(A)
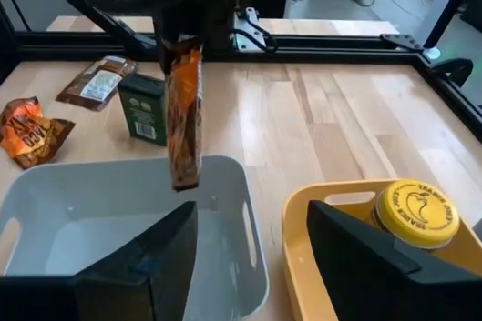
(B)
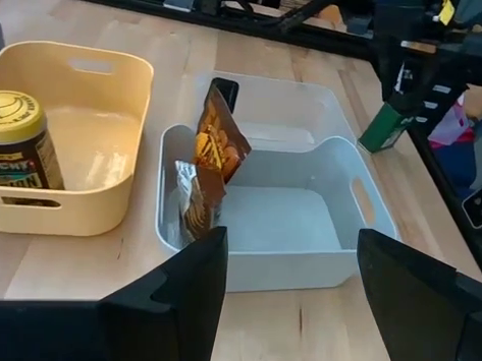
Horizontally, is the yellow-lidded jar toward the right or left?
Left
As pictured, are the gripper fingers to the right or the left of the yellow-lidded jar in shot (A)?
Left
